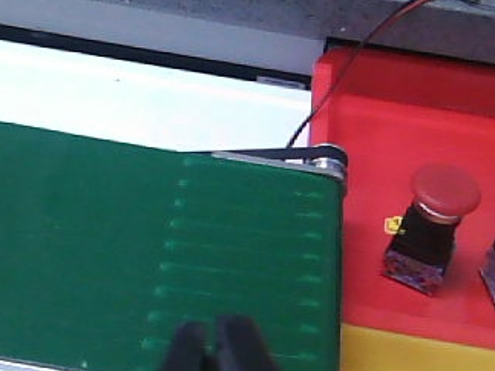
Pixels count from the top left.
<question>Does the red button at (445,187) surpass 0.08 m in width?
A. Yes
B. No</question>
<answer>B</answer>
